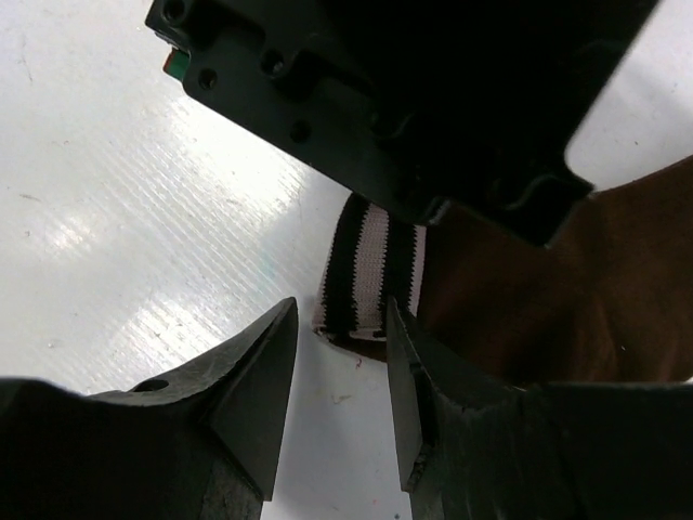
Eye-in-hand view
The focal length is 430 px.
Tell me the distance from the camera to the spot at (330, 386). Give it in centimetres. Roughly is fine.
16 centimetres

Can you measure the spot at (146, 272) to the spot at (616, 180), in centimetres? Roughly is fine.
20 centimetres

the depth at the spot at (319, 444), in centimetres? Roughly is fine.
16 centimetres

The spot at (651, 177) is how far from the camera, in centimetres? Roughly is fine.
18 centimetres

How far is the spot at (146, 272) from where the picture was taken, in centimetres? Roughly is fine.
16 centimetres

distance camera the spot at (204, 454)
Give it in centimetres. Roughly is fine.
6 centimetres

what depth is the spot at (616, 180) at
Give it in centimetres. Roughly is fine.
18 centimetres

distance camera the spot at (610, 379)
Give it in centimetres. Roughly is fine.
17 centimetres

